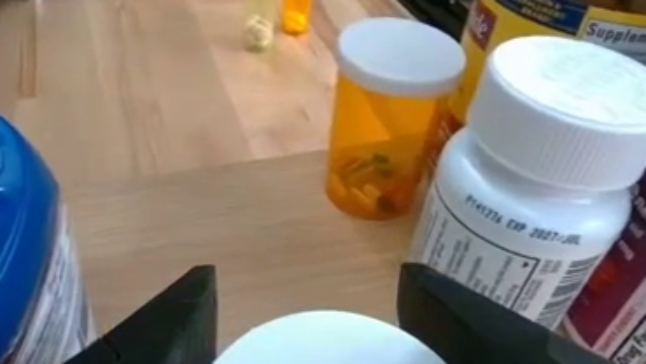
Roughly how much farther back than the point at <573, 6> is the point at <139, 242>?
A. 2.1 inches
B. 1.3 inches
B. 1.3 inches
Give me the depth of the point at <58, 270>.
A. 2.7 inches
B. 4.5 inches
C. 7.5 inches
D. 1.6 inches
B. 4.5 inches
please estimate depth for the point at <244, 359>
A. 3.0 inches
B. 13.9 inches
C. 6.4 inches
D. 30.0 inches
A. 3.0 inches
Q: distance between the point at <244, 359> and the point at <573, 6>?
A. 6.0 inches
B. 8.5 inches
A. 6.0 inches
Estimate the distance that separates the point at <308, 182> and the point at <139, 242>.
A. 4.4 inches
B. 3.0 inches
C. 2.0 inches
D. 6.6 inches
B. 3.0 inches
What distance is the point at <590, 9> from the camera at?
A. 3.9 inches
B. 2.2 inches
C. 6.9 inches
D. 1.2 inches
C. 6.9 inches
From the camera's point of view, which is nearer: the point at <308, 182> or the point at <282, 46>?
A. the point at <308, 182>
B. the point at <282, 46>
A. the point at <308, 182>
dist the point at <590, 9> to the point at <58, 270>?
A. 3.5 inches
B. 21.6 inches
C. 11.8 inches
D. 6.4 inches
D. 6.4 inches
